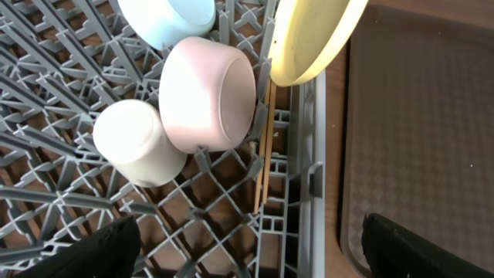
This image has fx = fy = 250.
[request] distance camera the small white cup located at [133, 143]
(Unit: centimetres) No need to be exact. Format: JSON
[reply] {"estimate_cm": 21}
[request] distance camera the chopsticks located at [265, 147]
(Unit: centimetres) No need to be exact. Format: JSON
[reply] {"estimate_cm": 31}
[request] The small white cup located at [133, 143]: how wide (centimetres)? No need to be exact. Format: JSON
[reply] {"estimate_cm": 5}
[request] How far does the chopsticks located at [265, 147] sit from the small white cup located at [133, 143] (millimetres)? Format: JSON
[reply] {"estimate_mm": 155}
